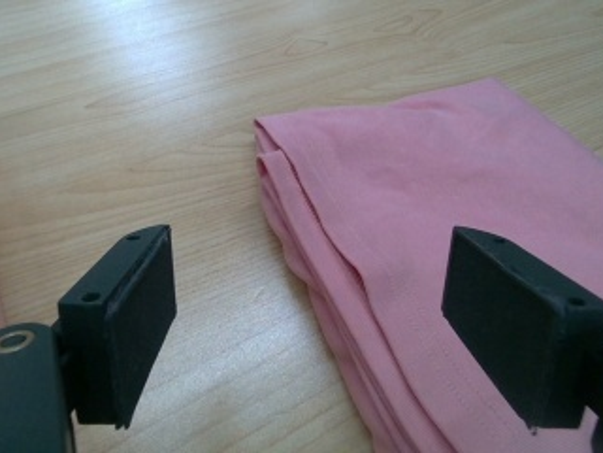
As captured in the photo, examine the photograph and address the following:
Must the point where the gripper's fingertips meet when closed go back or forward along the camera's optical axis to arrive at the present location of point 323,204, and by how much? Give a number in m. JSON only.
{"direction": "forward", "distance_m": 0.057}

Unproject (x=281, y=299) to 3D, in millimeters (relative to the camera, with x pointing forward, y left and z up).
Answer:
(172, 9, -31)

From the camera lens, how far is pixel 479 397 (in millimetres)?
129

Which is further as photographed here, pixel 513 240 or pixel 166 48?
pixel 166 48

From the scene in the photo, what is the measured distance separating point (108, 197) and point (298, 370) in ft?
0.39

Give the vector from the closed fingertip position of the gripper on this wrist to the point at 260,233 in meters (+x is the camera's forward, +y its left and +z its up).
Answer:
(0.075, 0.021, 0.004)

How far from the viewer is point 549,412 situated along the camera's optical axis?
0.07 metres

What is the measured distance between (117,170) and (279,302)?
10.6cm

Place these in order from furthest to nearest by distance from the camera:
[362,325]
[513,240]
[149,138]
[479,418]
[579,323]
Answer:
[149,138] → [513,240] → [362,325] → [479,418] → [579,323]

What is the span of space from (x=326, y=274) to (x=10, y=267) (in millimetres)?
135

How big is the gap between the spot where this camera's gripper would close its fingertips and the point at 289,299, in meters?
0.06

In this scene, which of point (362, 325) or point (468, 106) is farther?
point (468, 106)

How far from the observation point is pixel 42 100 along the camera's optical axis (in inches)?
8.68

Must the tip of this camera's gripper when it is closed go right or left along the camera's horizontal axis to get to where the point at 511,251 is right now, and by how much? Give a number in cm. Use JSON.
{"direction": "right", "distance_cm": 4.1}

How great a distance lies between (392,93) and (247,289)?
0.15 metres

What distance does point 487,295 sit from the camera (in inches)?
3.41

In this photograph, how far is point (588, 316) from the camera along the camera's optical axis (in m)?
0.07

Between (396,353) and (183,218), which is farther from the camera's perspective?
(183,218)

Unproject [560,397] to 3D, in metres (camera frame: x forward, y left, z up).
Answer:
(0.072, -0.044, -0.029)

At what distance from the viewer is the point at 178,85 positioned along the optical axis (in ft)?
0.78

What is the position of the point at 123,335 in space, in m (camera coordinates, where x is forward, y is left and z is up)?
(0.069, 0.031, -0.019)

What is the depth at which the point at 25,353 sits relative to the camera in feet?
0.19

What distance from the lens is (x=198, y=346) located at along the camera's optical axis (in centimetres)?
15.8

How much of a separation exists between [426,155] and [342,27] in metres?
0.14

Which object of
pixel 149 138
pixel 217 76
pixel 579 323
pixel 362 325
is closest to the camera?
pixel 579 323

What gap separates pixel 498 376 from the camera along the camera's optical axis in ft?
0.28

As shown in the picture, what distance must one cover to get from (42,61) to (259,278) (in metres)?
0.20
